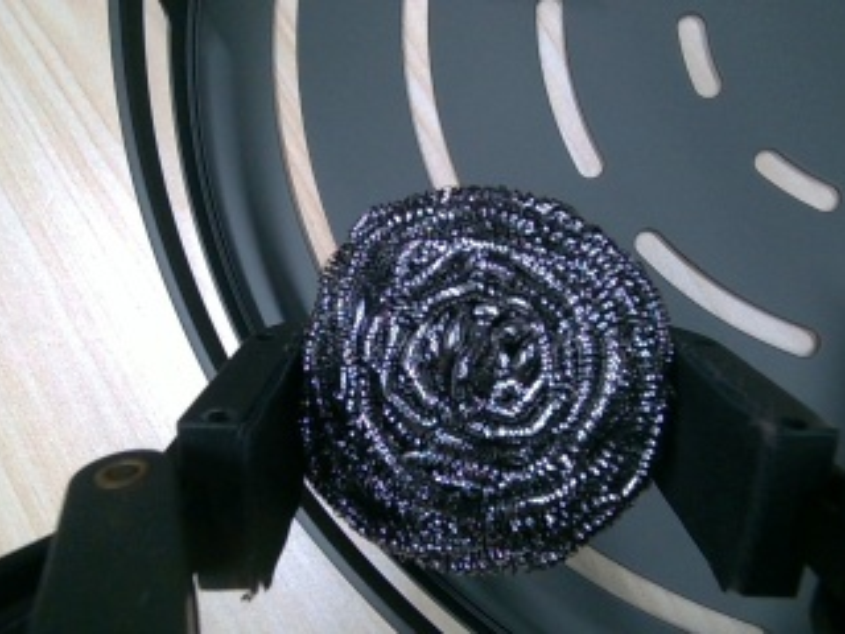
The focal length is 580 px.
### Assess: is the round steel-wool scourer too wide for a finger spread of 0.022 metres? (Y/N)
Y.

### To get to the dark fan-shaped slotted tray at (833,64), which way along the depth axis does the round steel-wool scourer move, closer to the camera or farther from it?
farther

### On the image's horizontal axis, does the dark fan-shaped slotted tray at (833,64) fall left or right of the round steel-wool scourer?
right

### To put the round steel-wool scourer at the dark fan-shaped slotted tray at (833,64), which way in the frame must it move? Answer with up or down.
up

